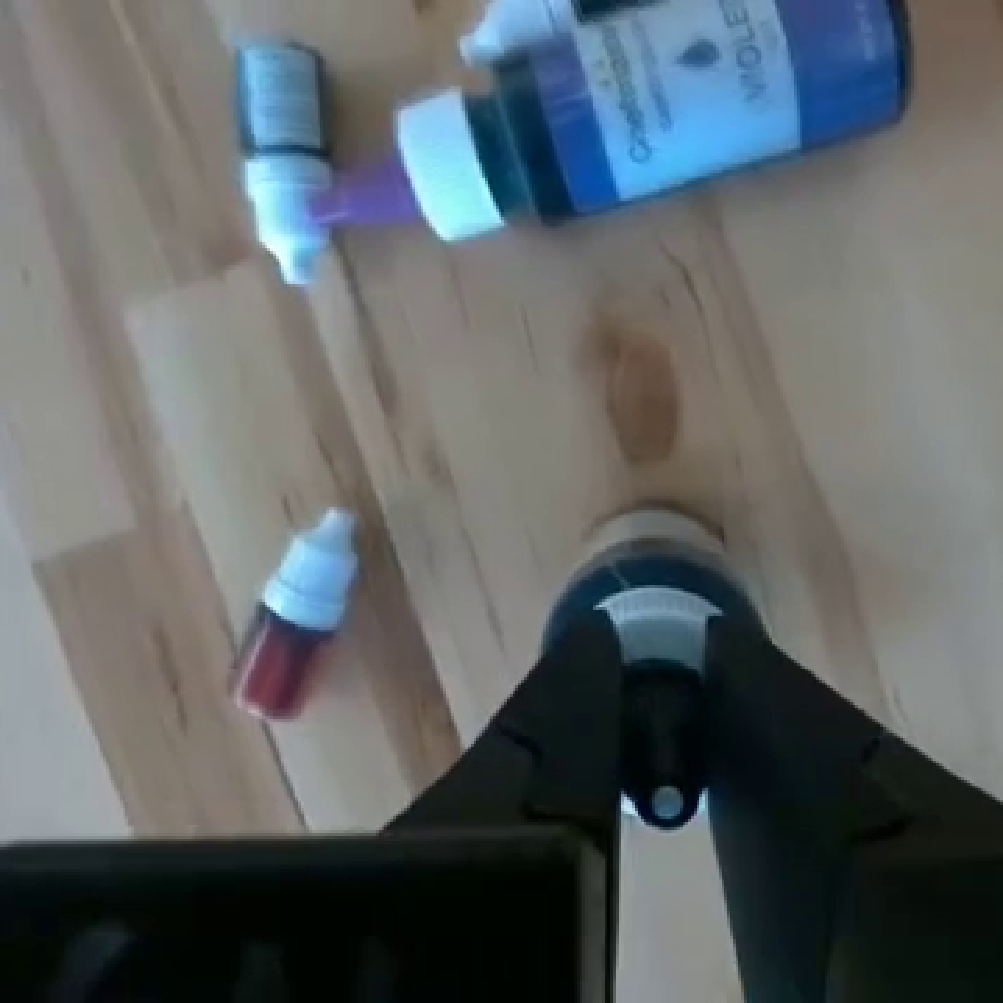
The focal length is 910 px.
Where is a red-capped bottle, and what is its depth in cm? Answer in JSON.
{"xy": [305, 597], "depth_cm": 19.5}
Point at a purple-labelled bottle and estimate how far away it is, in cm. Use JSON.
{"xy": [689, 87], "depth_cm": 16.1}
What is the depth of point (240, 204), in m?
0.202
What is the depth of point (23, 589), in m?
0.215
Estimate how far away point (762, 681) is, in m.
0.087
